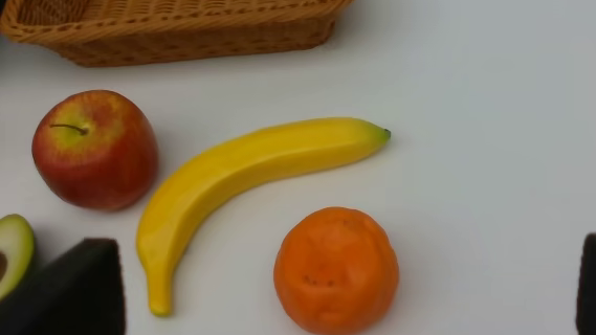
1. From this photo, how wide is the orange, in m?
0.071 meters
